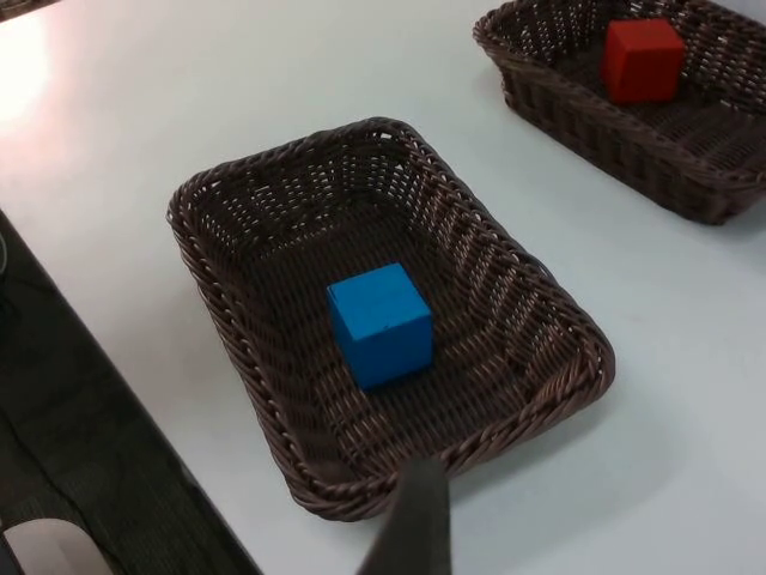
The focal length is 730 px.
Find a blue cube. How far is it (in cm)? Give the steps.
Location: (381, 316)
Edges: (363, 274), (402, 375)
Span in the image = sqrt((402 - 363)^2 + (375 - 274)^2) = 108 px
Real span ≈ 6.8 cm
Distance = focal length * real span / span in the image = 730 * 6.8 / 108 = 46.0 cm
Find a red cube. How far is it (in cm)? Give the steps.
Location: (642, 62)
Edges: (602, 61), (682, 61)
Span in the image = 682 - 602 = 80 px
Real span ≈ 6.6 cm
Distance = focal length * real span / span in the image = 730 * 6.6 / 80 = 60.2 cm
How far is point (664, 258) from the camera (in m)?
0.532
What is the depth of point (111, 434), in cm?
134.6
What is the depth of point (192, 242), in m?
0.480
